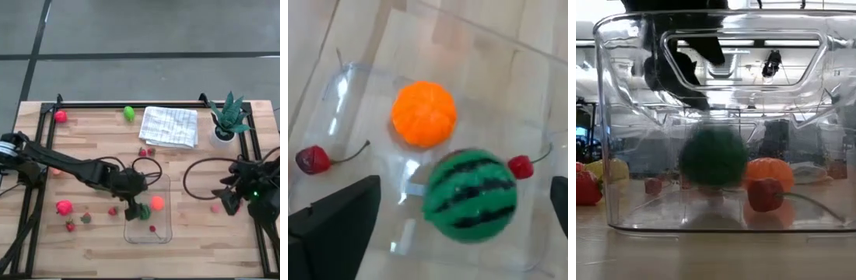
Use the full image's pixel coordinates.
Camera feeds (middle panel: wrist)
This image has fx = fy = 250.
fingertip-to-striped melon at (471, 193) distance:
0.055 metres
